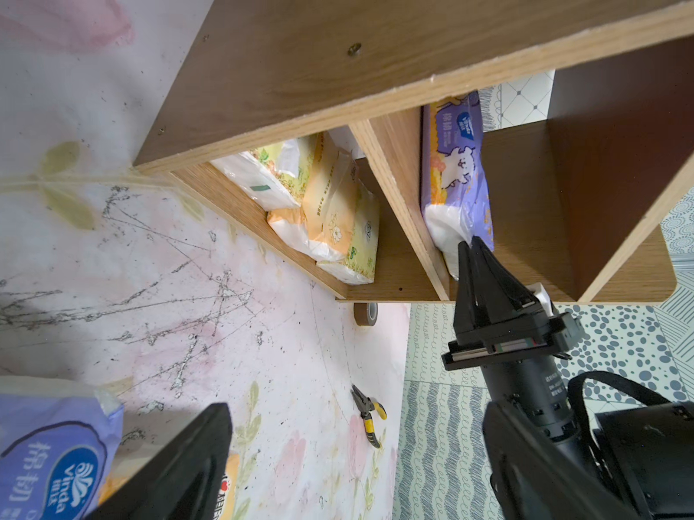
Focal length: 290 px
camera to pixel x=226, y=313 distance pls -> 27.7 centimeters
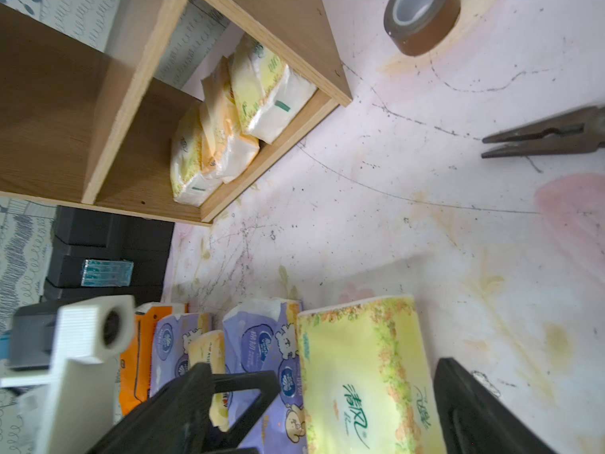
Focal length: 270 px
camera to pixel x=537, y=298 distance pls -> 15.0 centimeters
